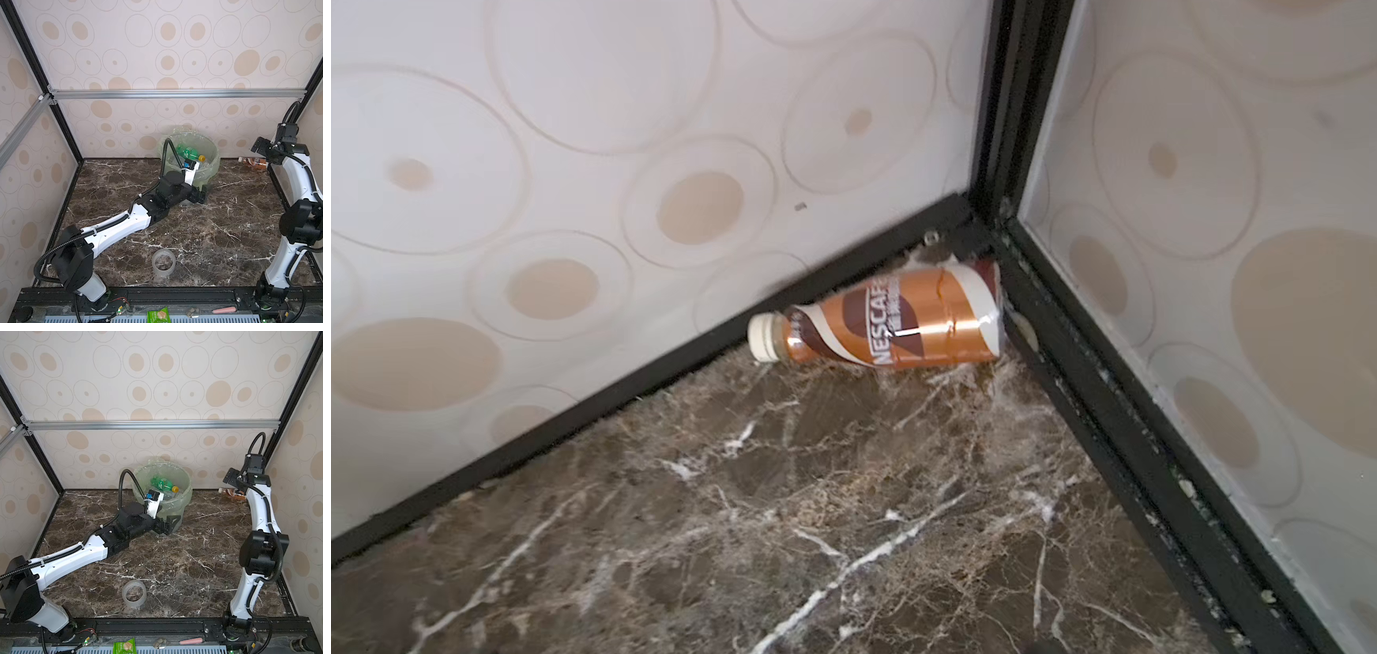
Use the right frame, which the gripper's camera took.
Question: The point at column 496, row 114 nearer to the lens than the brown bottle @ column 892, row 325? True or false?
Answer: true

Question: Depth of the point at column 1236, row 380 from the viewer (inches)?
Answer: The camera is 13.1in from the point at column 1236, row 380.

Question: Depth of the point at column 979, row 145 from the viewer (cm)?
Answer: Somewhere near 41.0cm.

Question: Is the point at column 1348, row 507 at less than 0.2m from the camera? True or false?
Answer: false

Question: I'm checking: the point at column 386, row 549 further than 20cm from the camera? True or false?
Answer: true

